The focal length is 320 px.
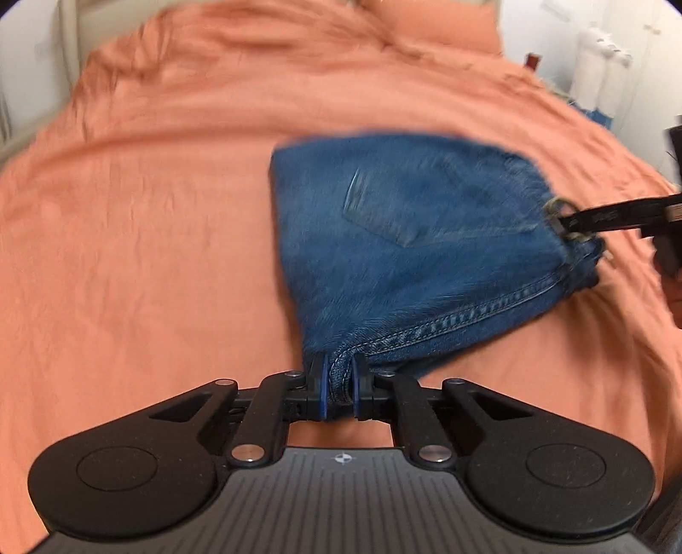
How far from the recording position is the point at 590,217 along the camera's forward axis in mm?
208

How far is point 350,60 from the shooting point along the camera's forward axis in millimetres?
607

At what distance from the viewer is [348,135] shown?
12.33 inches

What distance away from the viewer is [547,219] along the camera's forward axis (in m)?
0.24

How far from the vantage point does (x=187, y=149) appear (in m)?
0.33

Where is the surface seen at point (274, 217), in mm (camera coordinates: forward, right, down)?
(267, -58, -59)

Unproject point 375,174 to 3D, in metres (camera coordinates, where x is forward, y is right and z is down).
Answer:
(0.271, 0.031, -0.099)

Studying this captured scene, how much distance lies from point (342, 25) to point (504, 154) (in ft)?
2.43

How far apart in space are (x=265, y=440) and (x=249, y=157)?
328 millimetres

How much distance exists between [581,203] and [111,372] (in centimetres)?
54.2

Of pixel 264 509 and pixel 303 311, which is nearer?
pixel 264 509

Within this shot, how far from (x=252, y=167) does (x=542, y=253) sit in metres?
0.29

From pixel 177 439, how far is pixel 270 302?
15.4 centimetres

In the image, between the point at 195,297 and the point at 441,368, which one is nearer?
the point at 441,368

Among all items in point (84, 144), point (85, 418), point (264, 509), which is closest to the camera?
point (264, 509)

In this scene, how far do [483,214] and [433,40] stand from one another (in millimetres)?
1025

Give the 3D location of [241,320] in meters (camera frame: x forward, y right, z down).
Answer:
(0.202, -0.065, 0.023)

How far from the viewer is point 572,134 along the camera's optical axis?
0.50 m

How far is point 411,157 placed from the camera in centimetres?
29.4

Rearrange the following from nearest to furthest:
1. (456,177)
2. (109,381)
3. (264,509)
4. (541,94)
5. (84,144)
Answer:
(264,509) → (109,381) → (456,177) → (84,144) → (541,94)

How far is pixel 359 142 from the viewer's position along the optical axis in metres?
0.30

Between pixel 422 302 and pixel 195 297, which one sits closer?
pixel 422 302

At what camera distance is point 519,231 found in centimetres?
22.5
